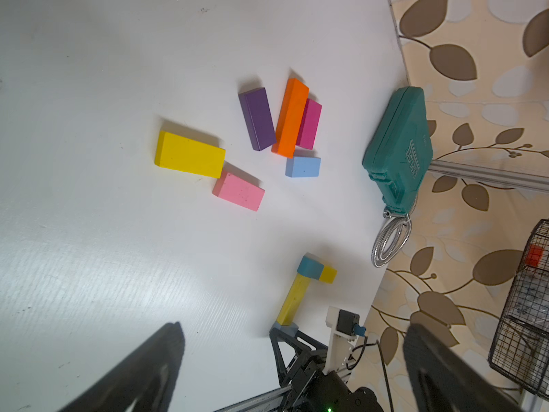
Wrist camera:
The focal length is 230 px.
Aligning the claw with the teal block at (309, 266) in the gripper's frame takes 0.027 m to the right and 0.192 m down.
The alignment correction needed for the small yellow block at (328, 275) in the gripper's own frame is 0.070 m to the right and 0.244 m down.
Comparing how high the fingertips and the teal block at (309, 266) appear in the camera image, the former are lower.
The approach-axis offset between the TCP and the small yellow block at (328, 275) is 0.295 m.
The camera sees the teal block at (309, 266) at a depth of 0.414 m.
